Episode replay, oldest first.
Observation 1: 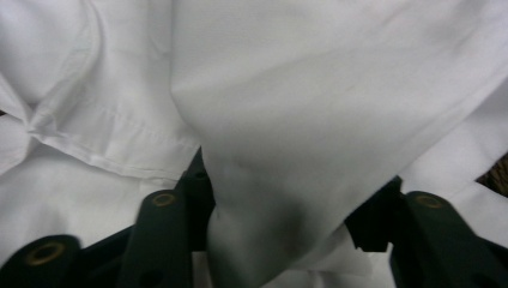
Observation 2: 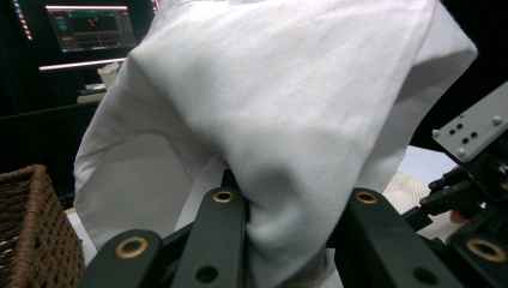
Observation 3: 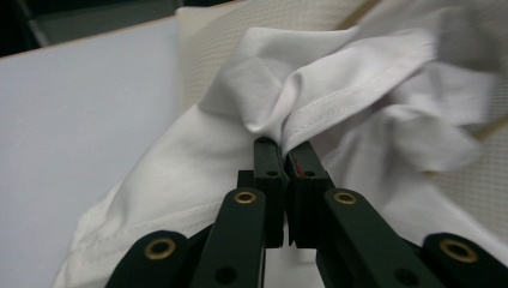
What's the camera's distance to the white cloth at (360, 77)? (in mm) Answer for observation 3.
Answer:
108 millimetres.
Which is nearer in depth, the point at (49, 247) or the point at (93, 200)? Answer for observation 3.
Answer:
The point at (49, 247).
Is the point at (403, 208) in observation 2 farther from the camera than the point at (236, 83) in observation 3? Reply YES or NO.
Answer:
YES.
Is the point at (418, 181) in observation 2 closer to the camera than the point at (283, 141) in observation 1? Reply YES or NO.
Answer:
NO.
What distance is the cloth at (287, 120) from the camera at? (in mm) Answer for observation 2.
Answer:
69 millimetres.
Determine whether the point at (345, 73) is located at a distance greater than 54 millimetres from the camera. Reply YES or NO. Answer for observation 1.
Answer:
YES.
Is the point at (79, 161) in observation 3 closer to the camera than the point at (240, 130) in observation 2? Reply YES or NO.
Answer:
NO.
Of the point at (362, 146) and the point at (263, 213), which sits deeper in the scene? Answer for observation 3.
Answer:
The point at (362, 146).
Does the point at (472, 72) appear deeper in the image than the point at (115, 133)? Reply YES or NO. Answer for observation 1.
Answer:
NO.
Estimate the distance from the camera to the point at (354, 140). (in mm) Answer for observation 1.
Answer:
73 millimetres.
